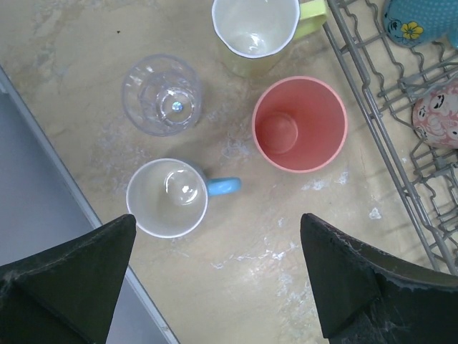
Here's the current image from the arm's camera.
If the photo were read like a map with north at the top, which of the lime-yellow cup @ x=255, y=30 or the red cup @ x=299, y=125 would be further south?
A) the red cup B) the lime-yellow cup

A) the red cup

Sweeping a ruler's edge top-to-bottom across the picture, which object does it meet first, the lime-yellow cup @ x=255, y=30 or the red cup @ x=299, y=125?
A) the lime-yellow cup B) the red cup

A) the lime-yellow cup

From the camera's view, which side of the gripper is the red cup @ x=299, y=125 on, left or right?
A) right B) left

A) right

